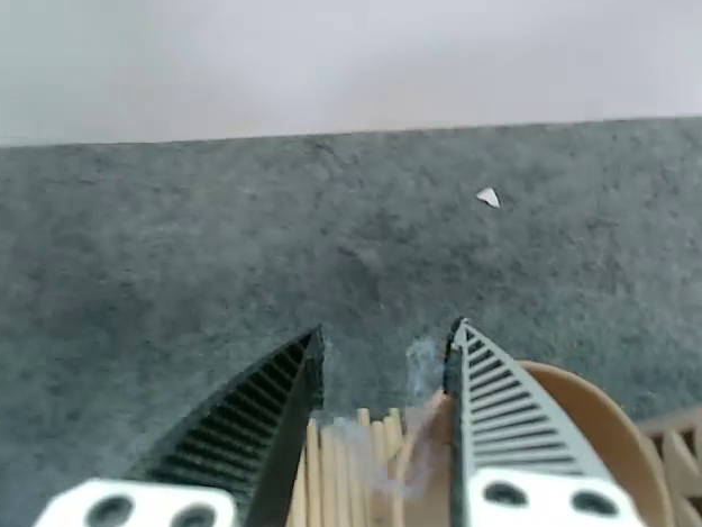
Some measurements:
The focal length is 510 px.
> Depth of the spot at (176, 170) from the viewer? (Unit: m) Just the number.
0.279
> How much is the distance from the spot at (277, 71) to the spot at (511, 79)? (Unit: m) Just the number.
0.115
> Compute the depth of the spot at (178, 281) in camera coordinates. (Unit: m) Just the number.
0.252
> I'd like to know the distance between the spot at (176, 170) and the spot at (503, 166). (Unit: m) Just the number.
0.176
> what is distance between the spot at (178, 281) and the spot at (139, 85)
(Unit: m) Just the number.
0.099
